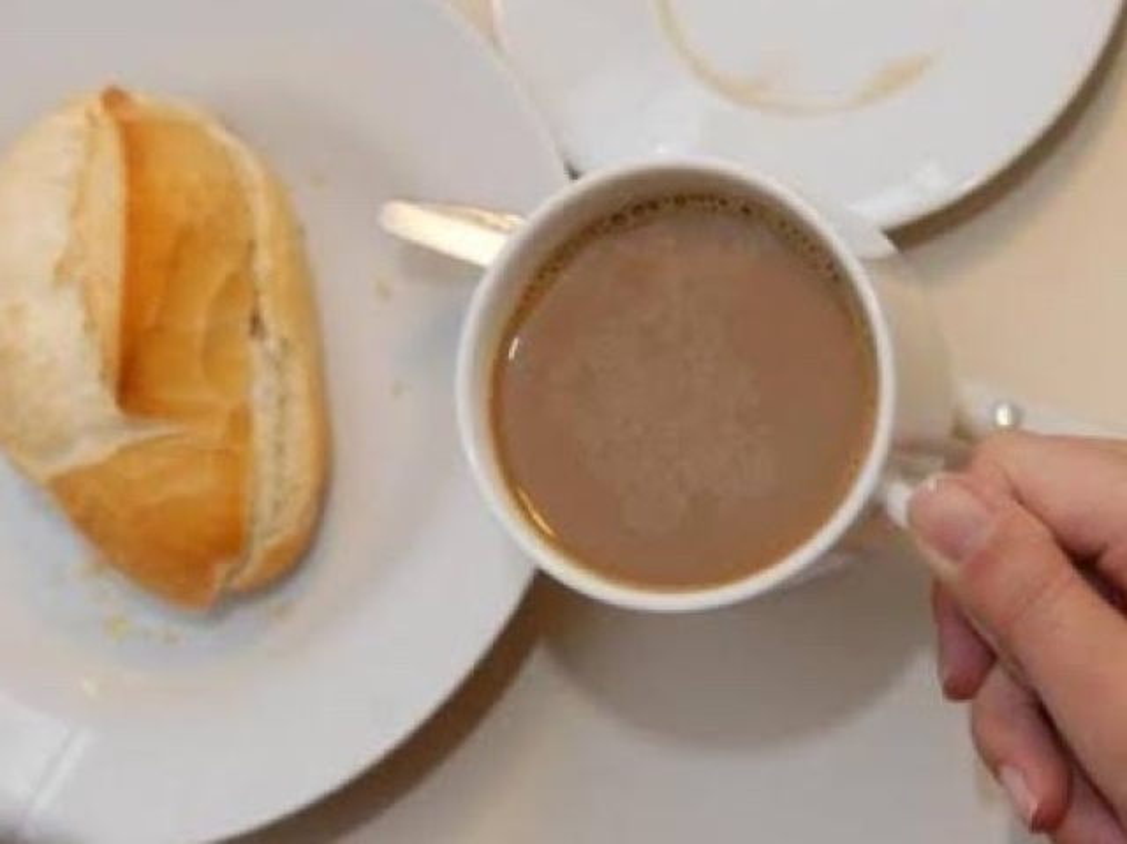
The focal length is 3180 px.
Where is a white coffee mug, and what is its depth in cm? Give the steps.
Pixel: (877, 298)
Edges: (462, 344), (951, 386)
Size in pixels = √((951 - 462)² + (386 - 344)²) = 491 px
Real size ≈ 9.4 cm
Distance = focal length · real size / size in pixels = 3180 · 9.4 / 491 = 60.9 cm
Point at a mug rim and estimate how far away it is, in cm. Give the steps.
Pixel: (488, 349)
Edges: (478, 282), (865, 508)
Size in pixels = √((865 - 478)² + (508 - 282)²) = 448 px
Real size ≈ 8.6 cm
Distance = focal length · real size / size in pixels = 3180 · 8.6 / 448 = 61.0 cm
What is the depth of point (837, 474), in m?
0.607
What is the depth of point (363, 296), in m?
0.709
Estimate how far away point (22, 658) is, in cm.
70.8
